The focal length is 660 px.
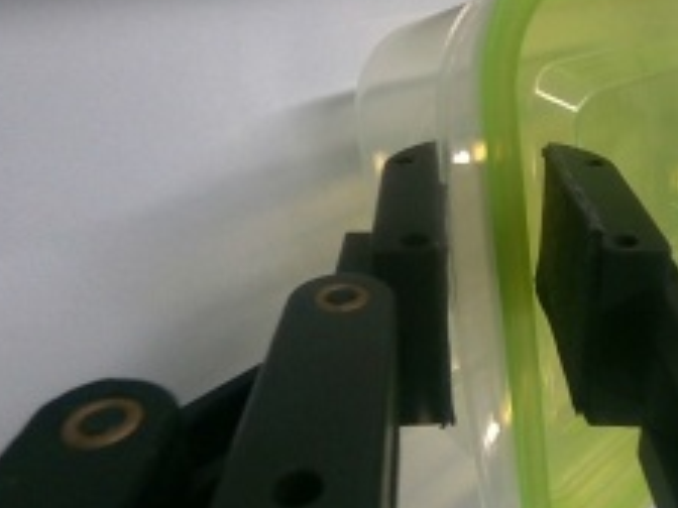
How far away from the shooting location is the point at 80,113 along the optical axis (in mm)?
119

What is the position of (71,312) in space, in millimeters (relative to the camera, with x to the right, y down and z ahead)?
(-43, 9, 116)

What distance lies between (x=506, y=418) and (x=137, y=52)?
0.091 m

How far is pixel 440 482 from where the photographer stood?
15.3 cm

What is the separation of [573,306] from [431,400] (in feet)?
0.072

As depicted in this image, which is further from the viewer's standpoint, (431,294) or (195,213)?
(195,213)

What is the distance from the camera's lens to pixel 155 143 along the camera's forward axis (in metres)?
0.125

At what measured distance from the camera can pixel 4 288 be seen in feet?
0.366

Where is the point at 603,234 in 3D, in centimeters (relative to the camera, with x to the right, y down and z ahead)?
(3.3, -0.2, 7.7)

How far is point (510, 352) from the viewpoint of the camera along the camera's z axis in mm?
97

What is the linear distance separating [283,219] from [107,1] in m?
0.050

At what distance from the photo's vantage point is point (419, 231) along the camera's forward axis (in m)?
0.084

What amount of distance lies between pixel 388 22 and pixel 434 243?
93 millimetres

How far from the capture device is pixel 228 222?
13.2cm

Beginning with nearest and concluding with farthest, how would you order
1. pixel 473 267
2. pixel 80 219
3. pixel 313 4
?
pixel 473 267
pixel 80 219
pixel 313 4

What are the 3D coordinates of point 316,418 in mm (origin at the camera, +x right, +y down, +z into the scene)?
(-2, 14, 58)

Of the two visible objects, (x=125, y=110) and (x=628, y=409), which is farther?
(x=125, y=110)

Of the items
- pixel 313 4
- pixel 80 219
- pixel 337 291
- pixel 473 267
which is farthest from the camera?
pixel 313 4

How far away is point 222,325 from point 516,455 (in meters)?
0.059

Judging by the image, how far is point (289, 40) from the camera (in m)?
0.142

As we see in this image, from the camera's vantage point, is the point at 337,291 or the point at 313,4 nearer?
the point at 337,291

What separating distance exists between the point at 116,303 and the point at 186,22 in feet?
0.179

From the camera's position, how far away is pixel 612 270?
0.075 meters
